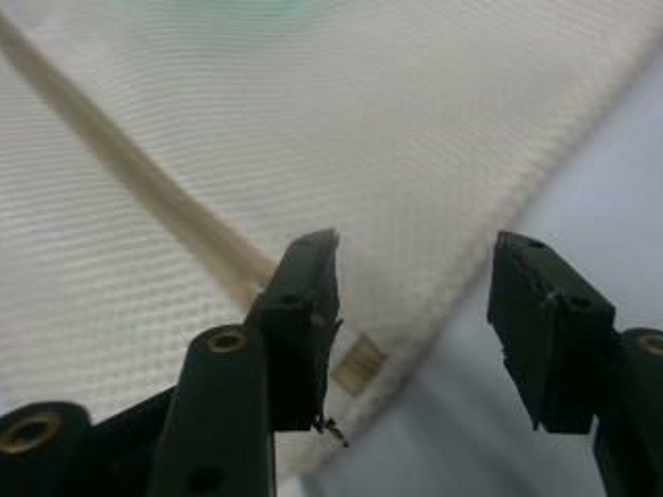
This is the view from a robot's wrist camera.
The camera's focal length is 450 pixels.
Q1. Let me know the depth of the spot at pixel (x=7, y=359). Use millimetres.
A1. 143 millimeters.

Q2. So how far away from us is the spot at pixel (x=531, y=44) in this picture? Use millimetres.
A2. 176 millimeters.

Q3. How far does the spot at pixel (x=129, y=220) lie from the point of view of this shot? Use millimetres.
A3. 170 millimeters.

